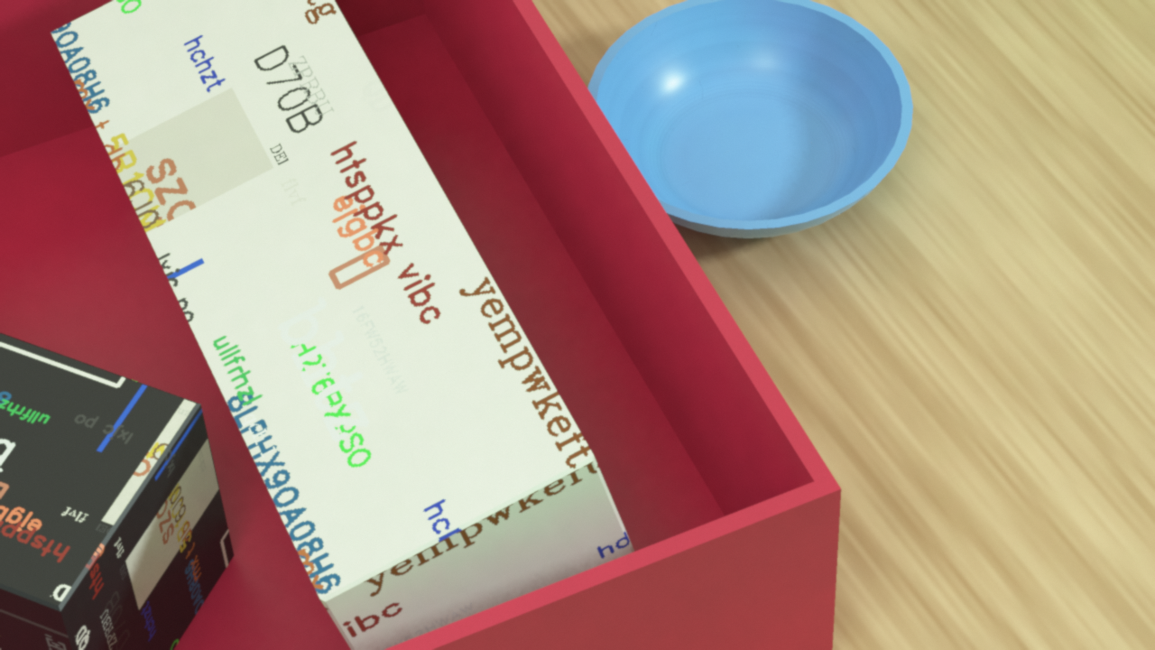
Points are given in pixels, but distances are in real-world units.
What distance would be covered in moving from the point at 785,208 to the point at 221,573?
0.191 metres

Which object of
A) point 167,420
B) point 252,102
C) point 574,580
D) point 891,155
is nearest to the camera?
point 574,580

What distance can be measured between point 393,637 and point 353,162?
124 mm

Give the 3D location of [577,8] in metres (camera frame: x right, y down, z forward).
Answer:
(0.000, -0.095, 0.881)

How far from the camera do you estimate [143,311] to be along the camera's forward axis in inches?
31.81

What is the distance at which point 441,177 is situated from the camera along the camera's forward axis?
32.90 inches

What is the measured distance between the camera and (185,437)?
2.306ft

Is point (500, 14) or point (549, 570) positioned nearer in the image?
point (549, 570)

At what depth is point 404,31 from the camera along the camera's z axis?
87.4 cm

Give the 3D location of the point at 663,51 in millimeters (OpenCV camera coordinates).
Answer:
(25, -78, 845)

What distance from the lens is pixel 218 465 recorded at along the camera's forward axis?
773mm

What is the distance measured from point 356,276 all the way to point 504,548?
0.265 ft

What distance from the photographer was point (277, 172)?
73.8 centimetres

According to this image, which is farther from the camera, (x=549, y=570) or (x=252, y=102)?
(x=252, y=102)

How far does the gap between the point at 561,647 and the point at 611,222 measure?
0.136 m

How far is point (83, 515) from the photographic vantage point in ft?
2.246

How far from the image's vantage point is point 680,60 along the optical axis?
33.37 inches

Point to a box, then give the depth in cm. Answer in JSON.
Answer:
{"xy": [342, 312], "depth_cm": 70.8}
